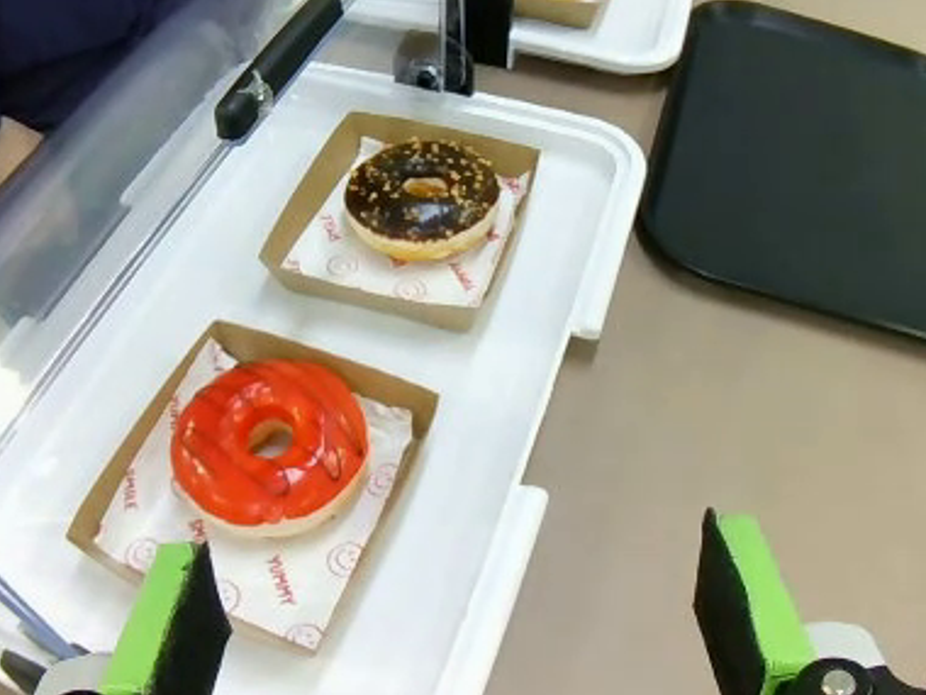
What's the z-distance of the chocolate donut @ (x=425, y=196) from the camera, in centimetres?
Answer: 53.7 centimetres
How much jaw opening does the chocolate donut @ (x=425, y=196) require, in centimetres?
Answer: 9.4 centimetres
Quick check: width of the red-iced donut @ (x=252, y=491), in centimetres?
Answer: 9.2 centimetres
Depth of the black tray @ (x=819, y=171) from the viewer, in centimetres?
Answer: 58.4 centimetres
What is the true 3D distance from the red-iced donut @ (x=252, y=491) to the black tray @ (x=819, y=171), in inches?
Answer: 17.9 inches
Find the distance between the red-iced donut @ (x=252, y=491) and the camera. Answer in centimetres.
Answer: 39.7 centimetres
